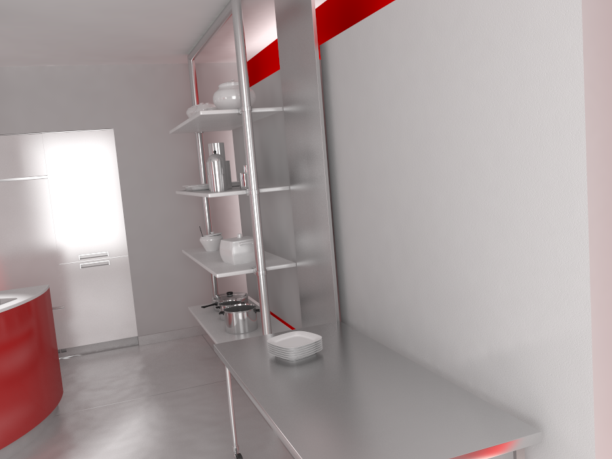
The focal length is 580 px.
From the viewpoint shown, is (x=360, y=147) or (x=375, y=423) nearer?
(x=375, y=423)

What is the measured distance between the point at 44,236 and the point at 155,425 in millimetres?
2320

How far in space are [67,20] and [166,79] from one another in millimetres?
1710

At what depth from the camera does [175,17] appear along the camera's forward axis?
12.6 feet

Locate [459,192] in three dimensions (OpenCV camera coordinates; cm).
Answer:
(56, -14, 214)

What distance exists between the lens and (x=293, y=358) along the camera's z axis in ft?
8.66

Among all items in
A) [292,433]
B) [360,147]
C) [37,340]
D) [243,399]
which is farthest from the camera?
[243,399]

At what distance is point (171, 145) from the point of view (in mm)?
5467

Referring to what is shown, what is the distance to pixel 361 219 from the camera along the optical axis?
9.65ft

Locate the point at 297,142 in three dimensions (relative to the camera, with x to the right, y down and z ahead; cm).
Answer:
(-5, -52, 349)

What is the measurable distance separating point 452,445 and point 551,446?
0.34m

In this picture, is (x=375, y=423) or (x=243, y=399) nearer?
(x=375, y=423)

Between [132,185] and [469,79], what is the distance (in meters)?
4.01

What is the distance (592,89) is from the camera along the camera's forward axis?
1.56 meters

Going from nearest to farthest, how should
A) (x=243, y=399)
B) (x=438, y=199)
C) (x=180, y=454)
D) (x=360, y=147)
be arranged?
(x=438, y=199), (x=360, y=147), (x=180, y=454), (x=243, y=399)

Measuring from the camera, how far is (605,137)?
159cm

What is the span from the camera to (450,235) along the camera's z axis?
7.28 ft

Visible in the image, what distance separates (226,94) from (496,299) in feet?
7.84

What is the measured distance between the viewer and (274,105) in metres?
4.04

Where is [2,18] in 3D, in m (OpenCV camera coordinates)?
(-1.85, -1.29, 3.54)

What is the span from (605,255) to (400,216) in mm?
1035

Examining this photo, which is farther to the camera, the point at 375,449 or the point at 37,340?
the point at 37,340

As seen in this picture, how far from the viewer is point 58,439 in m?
3.60
